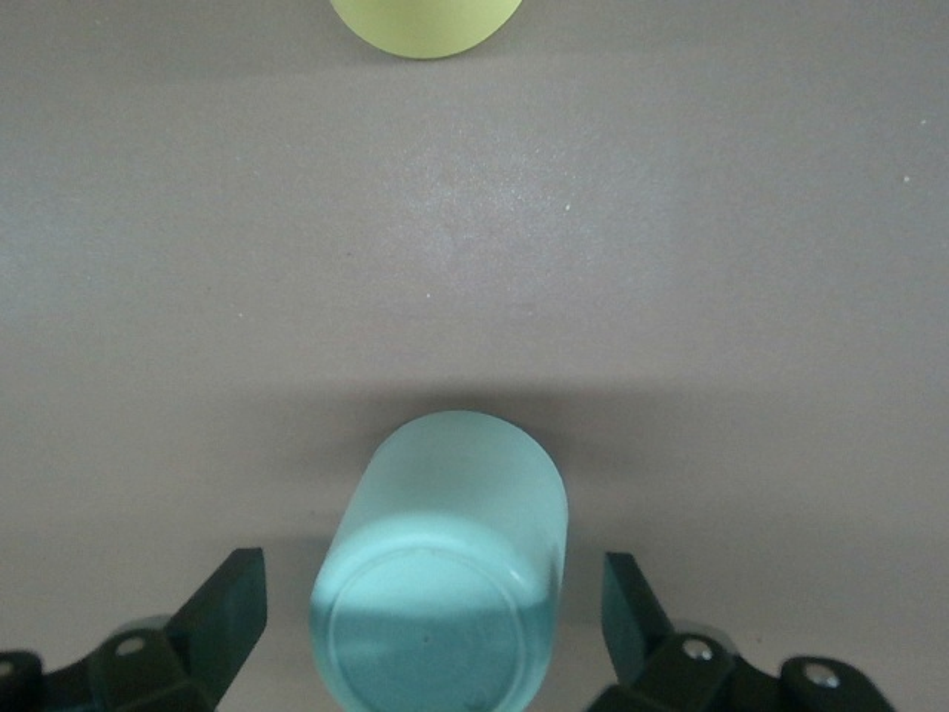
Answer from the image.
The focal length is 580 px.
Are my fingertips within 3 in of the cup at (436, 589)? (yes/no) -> yes
